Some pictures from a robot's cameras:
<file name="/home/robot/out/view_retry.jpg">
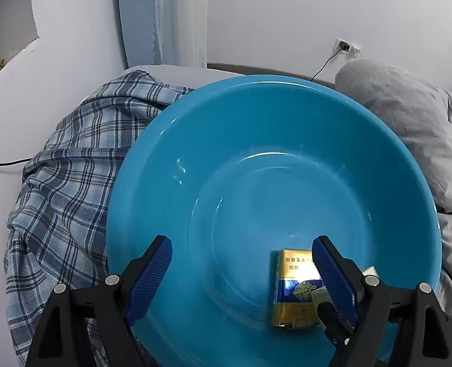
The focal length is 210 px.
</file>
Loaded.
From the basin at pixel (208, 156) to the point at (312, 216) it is 5.9 in.
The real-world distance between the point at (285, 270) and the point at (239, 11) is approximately 47.5 in.
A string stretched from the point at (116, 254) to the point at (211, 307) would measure 4.3 in.
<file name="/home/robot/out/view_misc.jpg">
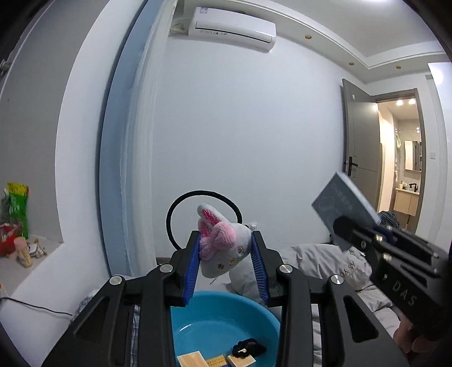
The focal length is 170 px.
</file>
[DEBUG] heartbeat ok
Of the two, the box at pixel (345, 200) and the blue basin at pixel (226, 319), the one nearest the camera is the box.
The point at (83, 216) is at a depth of 21.7 in.
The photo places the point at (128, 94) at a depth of 24.5 in.
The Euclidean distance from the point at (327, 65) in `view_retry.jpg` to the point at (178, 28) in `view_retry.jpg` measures 38.6 in.
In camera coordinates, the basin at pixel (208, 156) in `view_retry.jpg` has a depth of 9.2 in.
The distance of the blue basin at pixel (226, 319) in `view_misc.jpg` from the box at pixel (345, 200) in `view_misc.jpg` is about 19.6 in.
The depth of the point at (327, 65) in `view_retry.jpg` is 40.5 in.
